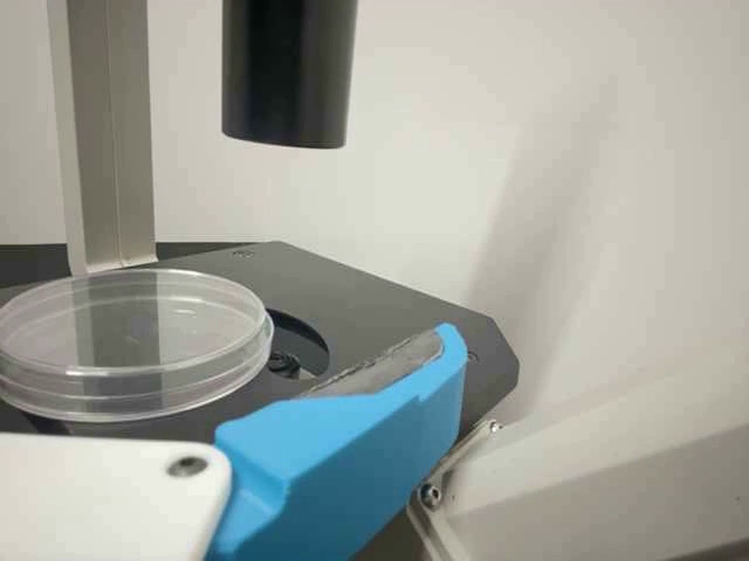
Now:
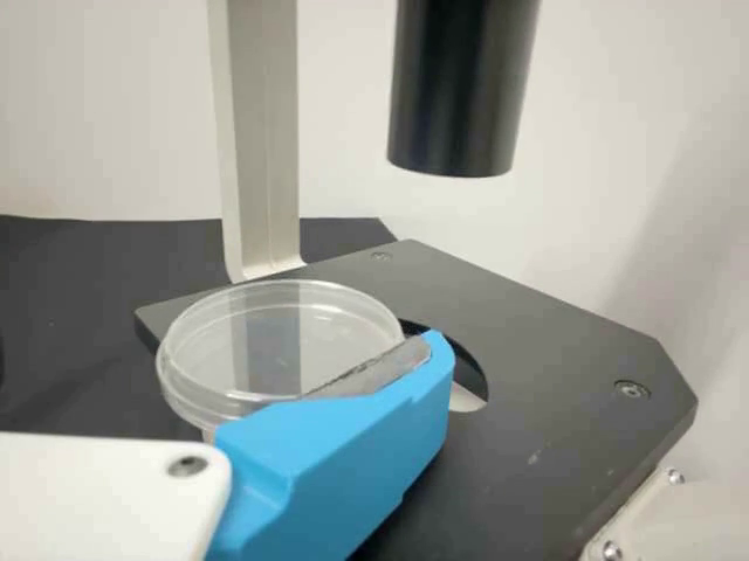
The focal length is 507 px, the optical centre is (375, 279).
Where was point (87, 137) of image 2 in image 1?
out of view
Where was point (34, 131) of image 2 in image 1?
out of view
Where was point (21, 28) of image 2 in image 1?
out of view
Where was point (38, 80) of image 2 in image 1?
out of view
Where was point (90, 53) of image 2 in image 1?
out of view
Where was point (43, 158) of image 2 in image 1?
out of view
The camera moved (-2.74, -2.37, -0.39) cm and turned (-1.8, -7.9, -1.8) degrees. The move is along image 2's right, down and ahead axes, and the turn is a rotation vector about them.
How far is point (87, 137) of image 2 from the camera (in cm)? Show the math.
Same point in image 1: out of view, so can't triangulate
Estimated depth ≈ 73.6 cm
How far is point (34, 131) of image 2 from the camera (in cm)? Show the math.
Same point in image 1: out of view, so can't triangulate
Estimated depth ≈ 73.3 cm
